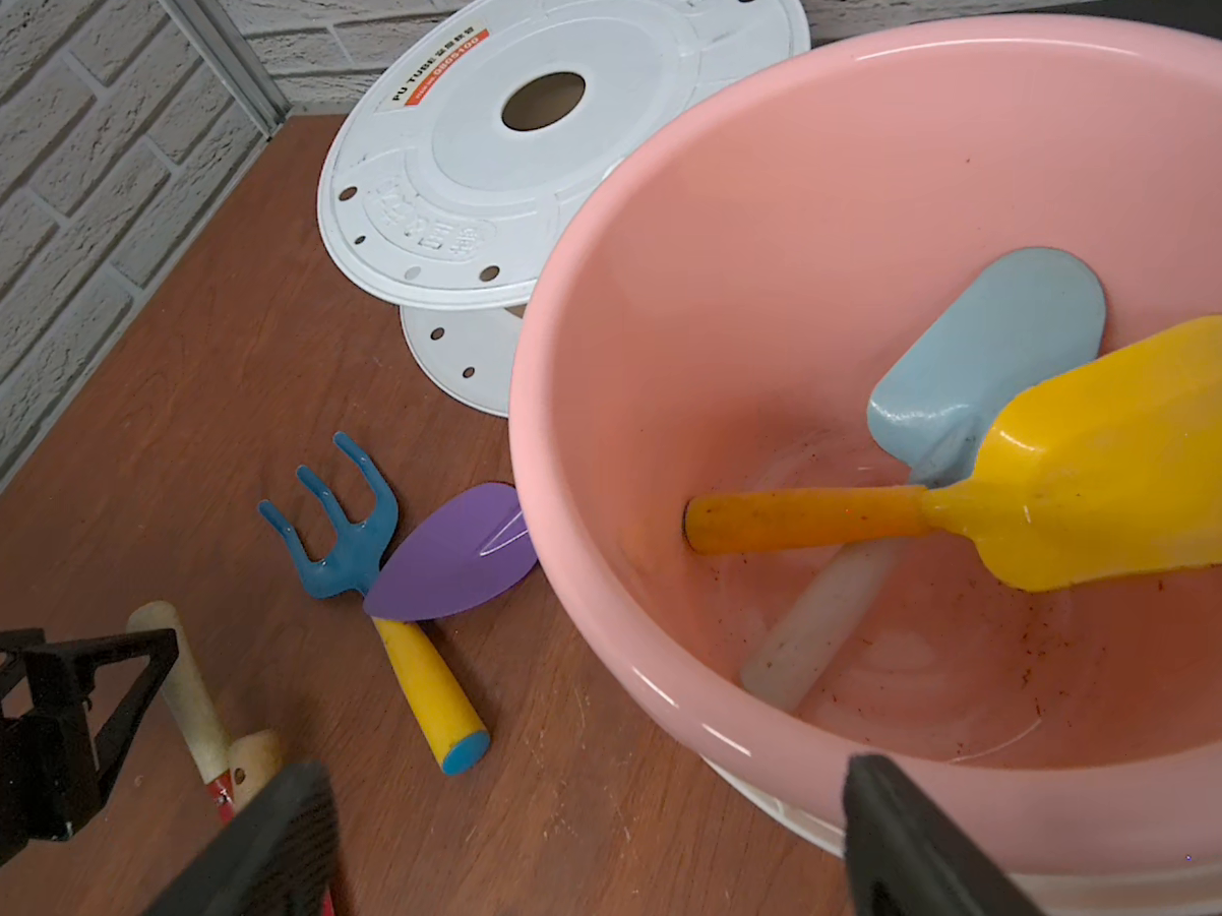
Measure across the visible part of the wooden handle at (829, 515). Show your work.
Physical size ~ 9.0 cm
Opposite edges: (684, 526), (922, 509)
Size in the image = sqrt((922 - 684)**2 + (526 - 509)**2) = 239 px
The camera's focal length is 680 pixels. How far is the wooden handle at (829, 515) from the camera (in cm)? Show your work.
Depth = focal length * physical size / size in the image = 680 * 9.0 / 239 = 25.6 cm
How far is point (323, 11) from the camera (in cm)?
67.2
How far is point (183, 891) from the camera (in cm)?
7.1
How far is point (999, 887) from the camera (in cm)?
6.9
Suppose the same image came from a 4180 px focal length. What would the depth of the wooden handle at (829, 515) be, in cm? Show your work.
Depth = focal length * physical size / size in the image = 4180 * 9.0 / 239 = 157.4 cm
